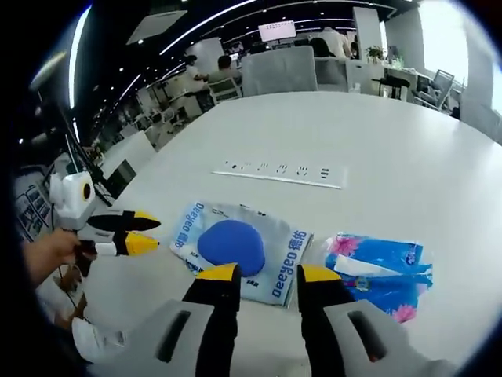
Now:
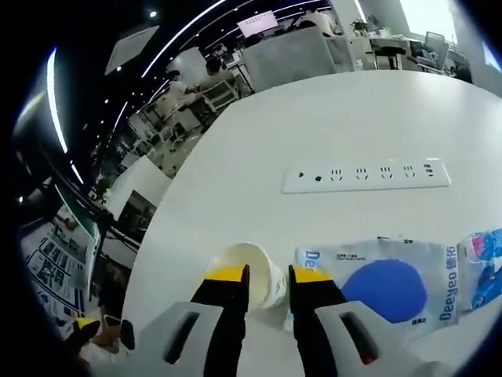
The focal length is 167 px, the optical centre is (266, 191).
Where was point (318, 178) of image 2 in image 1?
[234, 166]
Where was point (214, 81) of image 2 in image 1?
[222, 76]
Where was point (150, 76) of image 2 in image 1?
[168, 55]
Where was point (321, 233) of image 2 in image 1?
[216, 199]
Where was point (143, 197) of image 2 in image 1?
[131, 168]
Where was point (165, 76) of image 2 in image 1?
[182, 58]
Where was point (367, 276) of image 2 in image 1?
[223, 227]
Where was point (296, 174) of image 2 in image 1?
[224, 162]
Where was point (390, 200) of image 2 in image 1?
[273, 188]
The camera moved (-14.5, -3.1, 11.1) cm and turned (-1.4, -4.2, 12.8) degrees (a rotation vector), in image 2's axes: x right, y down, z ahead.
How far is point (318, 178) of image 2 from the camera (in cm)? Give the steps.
Same point in image 1: (234, 166)
Lens distortion: small
Corrected for the turn = (234, 166) rotated by (1.4, 4.2, -12.8) degrees = (241, 168)
Shift in x = 241 − 318 = -77 px
Pixels from centre = 241 − 266 = -25 px
Depth = (focal length × move right − pixels from centre × move ahead) ÷ shift = (167 × (-14.5) − (-25) × 11.1) ÷ (-77) = (-2421.5 − (-277.5)) ÷ (-77) = -2144 ÷ (-77) = 27.8 cm
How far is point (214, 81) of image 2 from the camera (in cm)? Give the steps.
Same point in image 1: (222, 76)
Lens distortion: too large to triangulate
Depth by eye ≈ 197.0 cm
